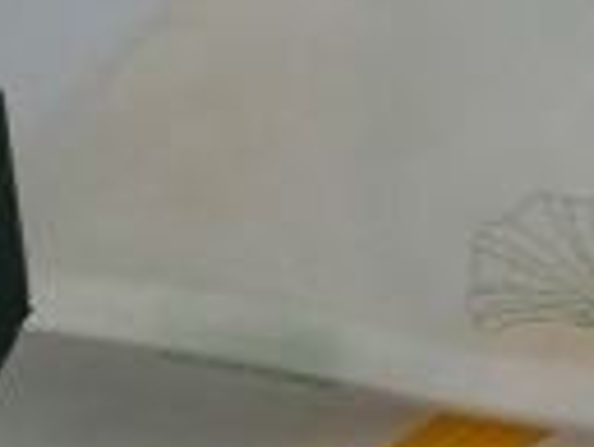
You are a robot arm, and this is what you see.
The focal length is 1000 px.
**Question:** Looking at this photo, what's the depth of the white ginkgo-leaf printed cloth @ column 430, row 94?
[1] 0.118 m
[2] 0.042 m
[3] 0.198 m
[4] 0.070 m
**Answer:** 3

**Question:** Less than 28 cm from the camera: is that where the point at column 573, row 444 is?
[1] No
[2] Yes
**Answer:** 2

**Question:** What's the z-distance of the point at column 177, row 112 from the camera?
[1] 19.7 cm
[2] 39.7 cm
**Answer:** 1

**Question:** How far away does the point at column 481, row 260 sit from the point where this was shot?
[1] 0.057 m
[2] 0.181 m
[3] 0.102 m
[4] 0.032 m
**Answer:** 2

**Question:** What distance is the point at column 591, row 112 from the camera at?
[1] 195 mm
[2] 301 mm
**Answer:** 1

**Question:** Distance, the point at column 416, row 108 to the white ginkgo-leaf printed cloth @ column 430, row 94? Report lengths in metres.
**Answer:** 0.004 m

